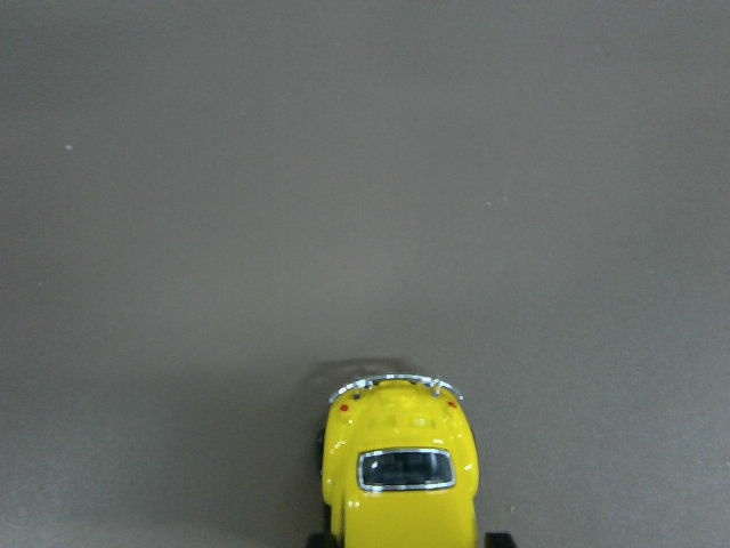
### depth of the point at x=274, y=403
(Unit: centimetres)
19 centimetres

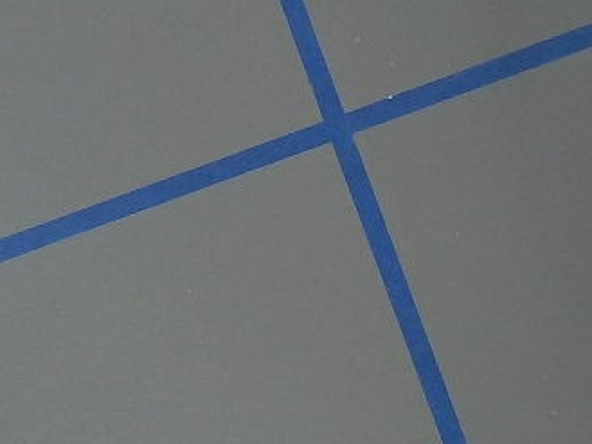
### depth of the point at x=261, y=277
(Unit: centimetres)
37 centimetres

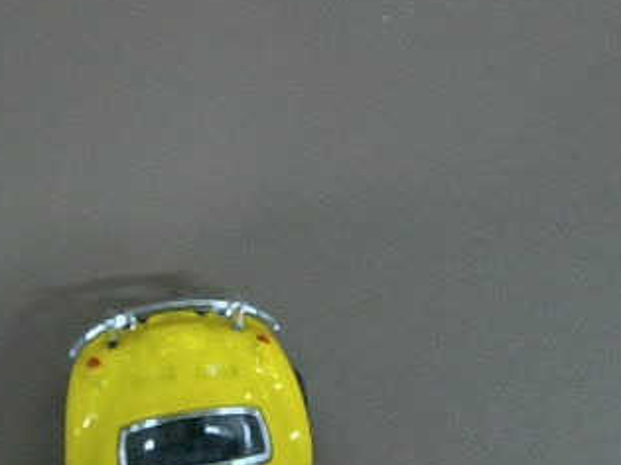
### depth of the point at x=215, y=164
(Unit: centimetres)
20 centimetres

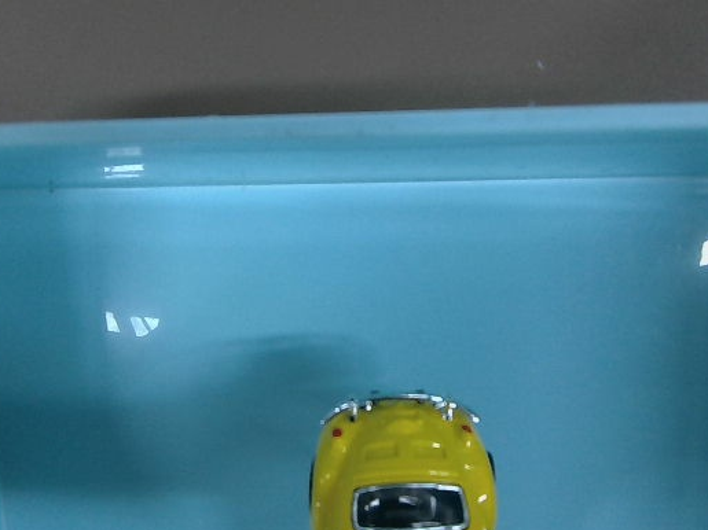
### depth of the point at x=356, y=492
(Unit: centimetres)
15 centimetres

